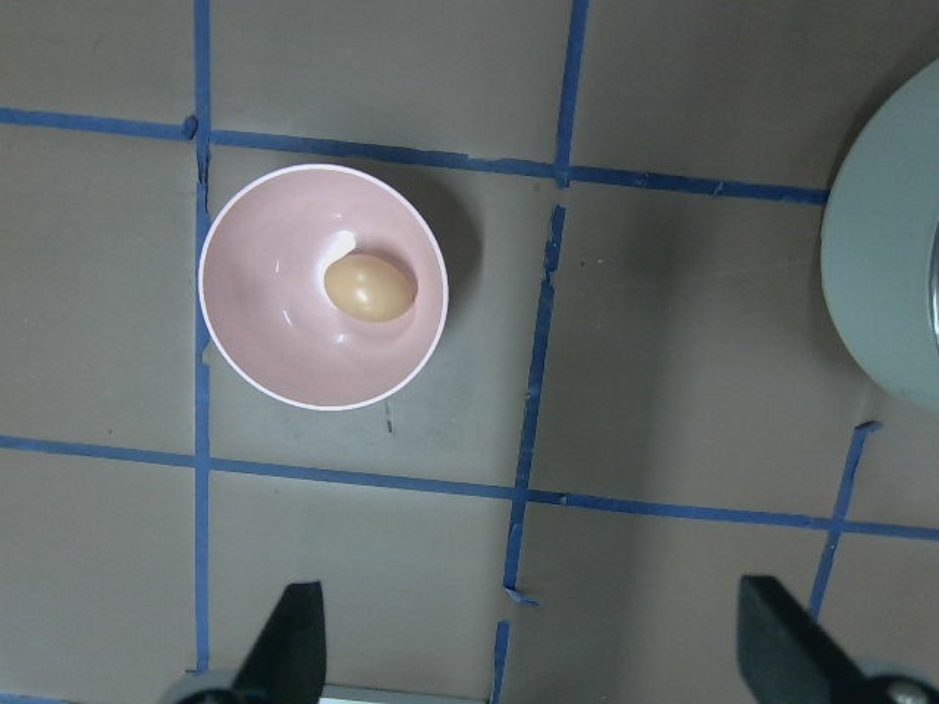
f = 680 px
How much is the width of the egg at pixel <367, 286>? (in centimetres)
Side to side, the width of the egg at pixel <367, 286> is about 5.9 centimetres.
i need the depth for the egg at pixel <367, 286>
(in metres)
From the lens, the egg at pixel <367, 286> is about 0.435 metres away.
